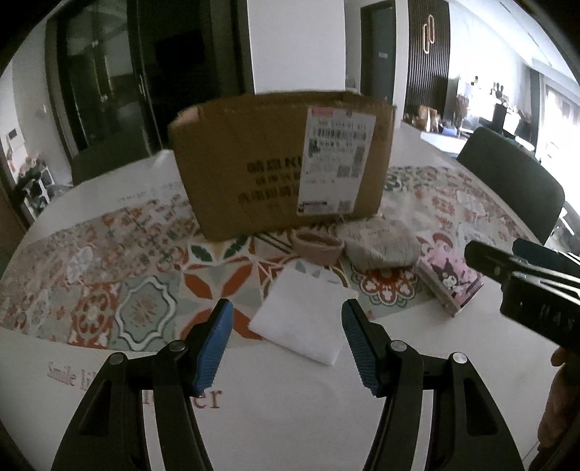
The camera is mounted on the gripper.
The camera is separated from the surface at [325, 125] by 0.191 m.
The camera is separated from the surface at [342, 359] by 0.168 m.
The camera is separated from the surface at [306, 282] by 0.225 m.
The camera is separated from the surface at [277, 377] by 0.160 m.
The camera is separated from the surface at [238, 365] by 0.168 m.
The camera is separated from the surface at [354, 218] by 0.287 m.
